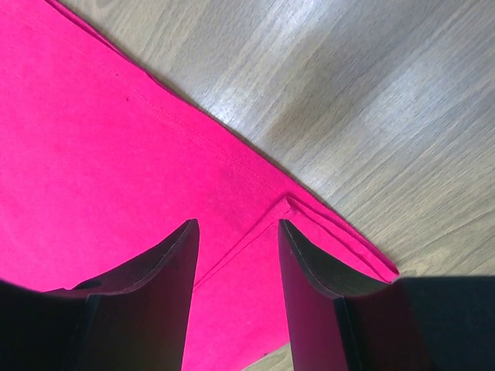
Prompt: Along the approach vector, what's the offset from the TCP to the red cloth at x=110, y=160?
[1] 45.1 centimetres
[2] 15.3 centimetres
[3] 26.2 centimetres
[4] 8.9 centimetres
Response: [4]

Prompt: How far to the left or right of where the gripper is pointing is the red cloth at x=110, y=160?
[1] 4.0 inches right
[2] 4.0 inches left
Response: [2]

